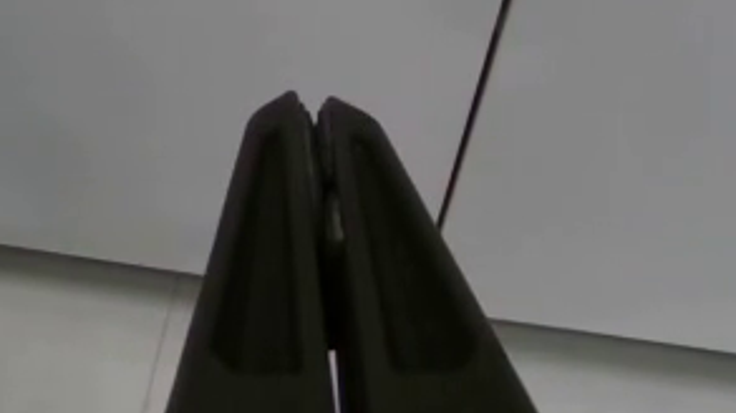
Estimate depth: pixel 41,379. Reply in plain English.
Looks like 0.716 m.
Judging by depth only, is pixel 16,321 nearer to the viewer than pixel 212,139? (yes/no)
No
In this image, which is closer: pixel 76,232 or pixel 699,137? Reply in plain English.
The closer one is pixel 699,137.
